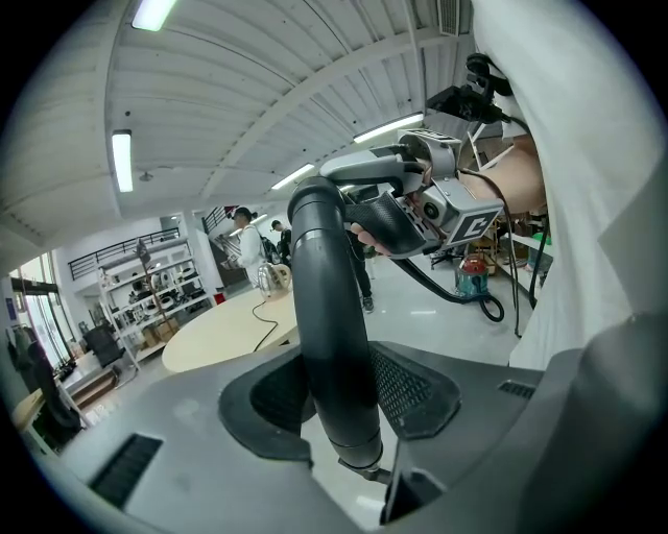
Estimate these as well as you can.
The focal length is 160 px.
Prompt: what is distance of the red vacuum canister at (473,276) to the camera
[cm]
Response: 125.2

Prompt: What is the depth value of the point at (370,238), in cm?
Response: 19.6

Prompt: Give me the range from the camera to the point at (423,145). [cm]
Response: 13.5

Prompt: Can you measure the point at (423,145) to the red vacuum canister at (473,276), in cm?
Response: 165.6

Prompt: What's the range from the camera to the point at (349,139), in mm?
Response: 2745

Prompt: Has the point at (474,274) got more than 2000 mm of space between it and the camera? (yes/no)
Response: No

